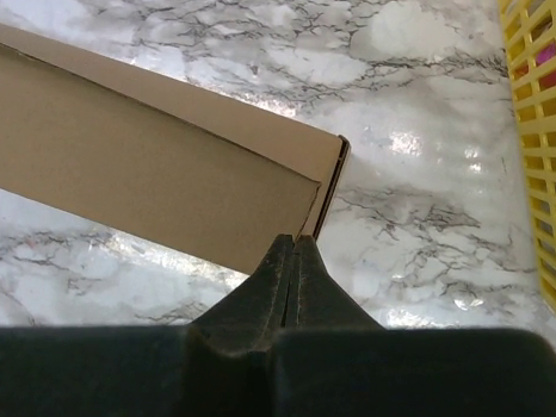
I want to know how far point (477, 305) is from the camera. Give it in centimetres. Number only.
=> 34.7
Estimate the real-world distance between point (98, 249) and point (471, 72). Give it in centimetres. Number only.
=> 32.2
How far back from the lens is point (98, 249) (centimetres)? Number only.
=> 38.9
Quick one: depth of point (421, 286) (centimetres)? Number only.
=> 35.2
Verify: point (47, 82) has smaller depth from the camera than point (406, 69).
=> Yes.
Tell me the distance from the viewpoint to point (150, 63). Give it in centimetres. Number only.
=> 37.0
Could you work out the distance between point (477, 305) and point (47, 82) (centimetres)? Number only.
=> 31.5
